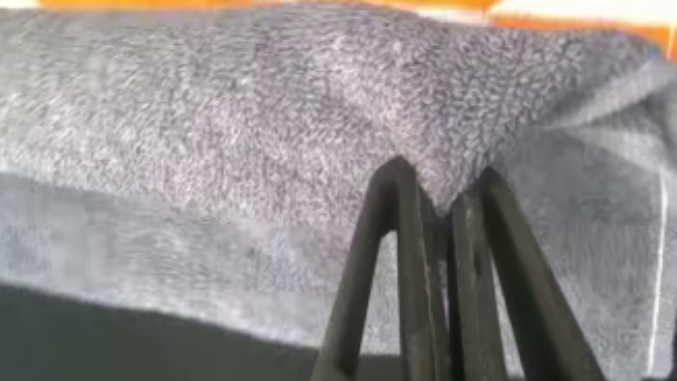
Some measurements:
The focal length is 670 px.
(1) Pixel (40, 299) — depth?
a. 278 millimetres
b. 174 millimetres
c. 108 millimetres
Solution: a
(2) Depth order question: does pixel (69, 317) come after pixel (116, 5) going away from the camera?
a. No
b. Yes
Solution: b
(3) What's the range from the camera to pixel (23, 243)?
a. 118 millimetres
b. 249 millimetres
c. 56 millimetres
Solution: b
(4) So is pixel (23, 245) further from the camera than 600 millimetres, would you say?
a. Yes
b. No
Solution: b
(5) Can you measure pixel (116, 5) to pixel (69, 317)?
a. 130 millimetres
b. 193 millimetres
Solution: a
